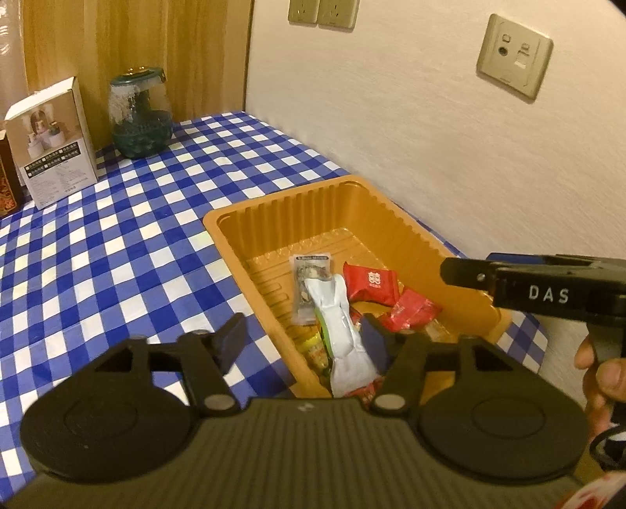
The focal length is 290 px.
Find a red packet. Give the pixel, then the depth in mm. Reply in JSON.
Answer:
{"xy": [370, 284], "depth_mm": 297}

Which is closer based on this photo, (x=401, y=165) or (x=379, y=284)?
(x=379, y=284)

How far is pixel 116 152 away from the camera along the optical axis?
48.5 cm

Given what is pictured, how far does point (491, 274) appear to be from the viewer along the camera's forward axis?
6.18 inches

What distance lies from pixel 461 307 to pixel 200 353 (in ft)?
0.922

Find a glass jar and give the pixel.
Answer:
(141, 114)

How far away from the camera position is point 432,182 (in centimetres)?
39.1

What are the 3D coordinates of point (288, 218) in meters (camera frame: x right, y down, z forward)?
(-0.018, -0.033, 0.340)

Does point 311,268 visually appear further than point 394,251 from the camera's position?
No

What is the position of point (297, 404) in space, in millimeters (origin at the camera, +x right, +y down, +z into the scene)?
(-2, 36, 60)

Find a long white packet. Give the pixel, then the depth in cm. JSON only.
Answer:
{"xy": [344, 337], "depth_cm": 24.1}

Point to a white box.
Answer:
[51, 145]

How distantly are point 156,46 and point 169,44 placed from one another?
0.096 ft

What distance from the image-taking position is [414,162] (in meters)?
0.400

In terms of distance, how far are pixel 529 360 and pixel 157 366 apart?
39.3 centimetres

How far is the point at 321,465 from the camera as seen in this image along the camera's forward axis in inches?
1.65

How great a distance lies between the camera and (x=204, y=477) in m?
0.037

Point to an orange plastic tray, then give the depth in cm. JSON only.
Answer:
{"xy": [282, 200], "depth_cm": 32.4}

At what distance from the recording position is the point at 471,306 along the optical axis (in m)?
0.266

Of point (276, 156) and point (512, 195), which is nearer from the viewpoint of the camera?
point (512, 195)

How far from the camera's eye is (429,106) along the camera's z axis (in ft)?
1.120

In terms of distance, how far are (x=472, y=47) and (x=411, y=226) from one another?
0.248 metres
